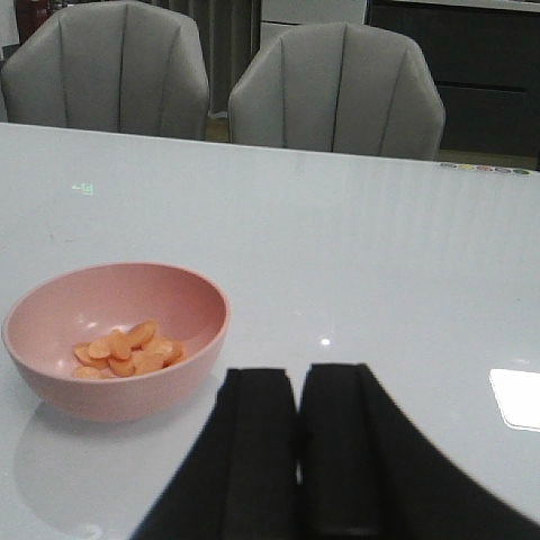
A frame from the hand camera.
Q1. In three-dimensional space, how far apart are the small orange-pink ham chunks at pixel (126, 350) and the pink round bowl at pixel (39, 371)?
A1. About 9.6 cm.

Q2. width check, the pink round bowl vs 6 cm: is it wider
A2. Yes

